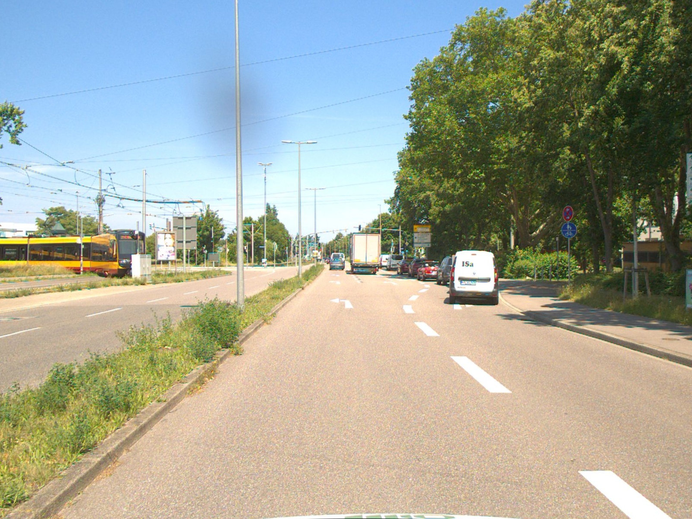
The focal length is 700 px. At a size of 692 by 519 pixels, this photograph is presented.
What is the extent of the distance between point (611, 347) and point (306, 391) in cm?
702

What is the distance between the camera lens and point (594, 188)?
116ft

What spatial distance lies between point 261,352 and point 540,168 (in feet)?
93.6

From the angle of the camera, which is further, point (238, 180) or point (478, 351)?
point (238, 180)

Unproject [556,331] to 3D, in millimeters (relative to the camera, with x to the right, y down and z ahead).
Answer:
(4694, 1543, 15494)

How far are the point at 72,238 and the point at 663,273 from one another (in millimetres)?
53427

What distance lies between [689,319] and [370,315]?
7994mm

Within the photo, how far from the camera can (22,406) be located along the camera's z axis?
613 centimetres

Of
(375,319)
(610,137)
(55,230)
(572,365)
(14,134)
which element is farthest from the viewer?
(55,230)

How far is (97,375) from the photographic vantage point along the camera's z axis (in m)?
7.62

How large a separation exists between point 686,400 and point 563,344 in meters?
5.28

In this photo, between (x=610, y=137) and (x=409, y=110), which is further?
(x=409, y=110)

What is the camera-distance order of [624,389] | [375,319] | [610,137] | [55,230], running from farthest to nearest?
1. [55,230]
2. [610,137]
3. [375,319]
4. [624,389]

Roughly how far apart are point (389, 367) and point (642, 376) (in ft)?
11.4

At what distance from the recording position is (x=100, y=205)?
3108 inches

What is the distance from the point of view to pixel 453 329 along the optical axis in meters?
15.7

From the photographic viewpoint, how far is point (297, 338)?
1335cm

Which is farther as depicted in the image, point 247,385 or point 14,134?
point 14,134

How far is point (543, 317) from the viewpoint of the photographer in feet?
60.4

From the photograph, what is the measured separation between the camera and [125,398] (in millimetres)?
6261

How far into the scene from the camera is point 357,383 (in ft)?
28.4

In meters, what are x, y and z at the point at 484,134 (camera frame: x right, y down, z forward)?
(10.17, -8.77, 51.05)

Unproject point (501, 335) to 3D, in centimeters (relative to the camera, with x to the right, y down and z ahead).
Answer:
(326, 152, 1461)
